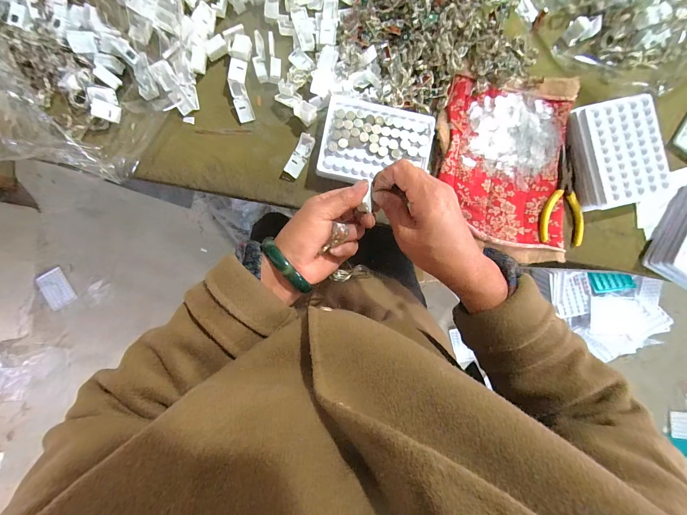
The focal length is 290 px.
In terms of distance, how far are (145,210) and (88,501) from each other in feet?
3.627

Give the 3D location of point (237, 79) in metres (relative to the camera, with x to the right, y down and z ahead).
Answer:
(-0.129, -0.217, 0.357)

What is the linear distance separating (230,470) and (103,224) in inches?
46.17

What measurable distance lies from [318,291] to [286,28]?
33.4 cm

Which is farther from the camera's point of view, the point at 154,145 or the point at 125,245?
the point at 125,245

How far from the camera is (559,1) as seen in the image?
0.378m

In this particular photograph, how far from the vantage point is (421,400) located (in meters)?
0.191

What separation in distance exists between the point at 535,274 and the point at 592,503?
29.62 inches

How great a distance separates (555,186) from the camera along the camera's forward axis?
37.5 cm

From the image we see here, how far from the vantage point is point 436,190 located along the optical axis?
0.253 meters

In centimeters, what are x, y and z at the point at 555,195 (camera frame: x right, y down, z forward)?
(26.9, -7.8, 37.1)

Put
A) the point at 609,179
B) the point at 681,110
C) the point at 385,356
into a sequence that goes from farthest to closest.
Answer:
1. the point at 681,110
2. the point at 609,179
3. the point at 385,356

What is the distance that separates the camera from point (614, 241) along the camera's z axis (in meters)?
0.391

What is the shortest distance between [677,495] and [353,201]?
0.299 metres

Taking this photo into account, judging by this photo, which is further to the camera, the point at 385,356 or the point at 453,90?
the point at 453,90

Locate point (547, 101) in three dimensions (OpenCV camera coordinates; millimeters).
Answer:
(254, -194, 365)

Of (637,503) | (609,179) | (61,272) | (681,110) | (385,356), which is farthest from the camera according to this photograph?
(61,272)

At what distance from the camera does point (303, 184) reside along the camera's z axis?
14.84 inches

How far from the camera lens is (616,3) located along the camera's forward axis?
35.9cm

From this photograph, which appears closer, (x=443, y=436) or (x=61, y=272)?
(x=443, y=436)

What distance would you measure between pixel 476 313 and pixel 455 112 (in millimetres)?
252

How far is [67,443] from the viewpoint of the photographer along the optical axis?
0.206 metres

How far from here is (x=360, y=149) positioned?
1.159 ft
